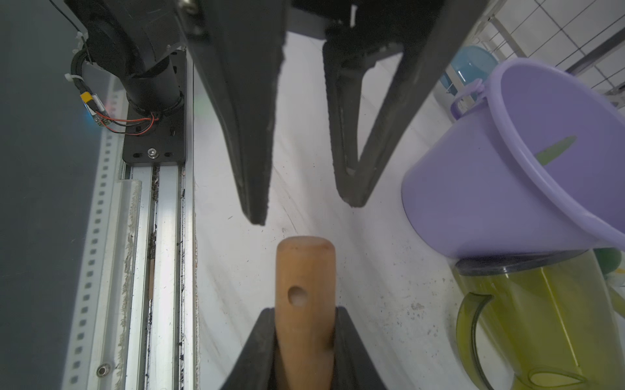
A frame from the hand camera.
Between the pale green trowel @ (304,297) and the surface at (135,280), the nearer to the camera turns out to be the pale green trowel @ (304,297).
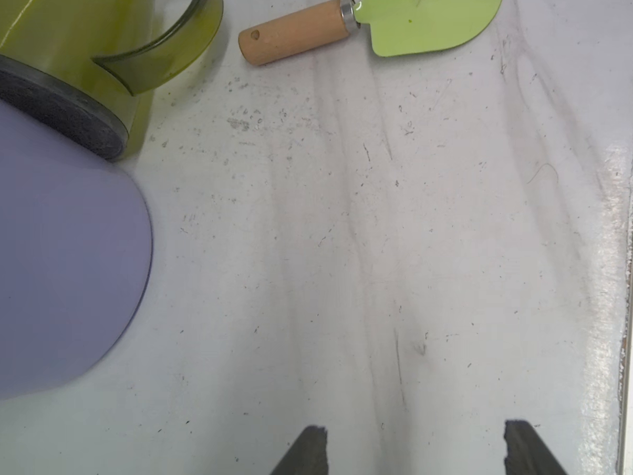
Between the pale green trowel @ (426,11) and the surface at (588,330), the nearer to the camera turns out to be the surface at (588,330).
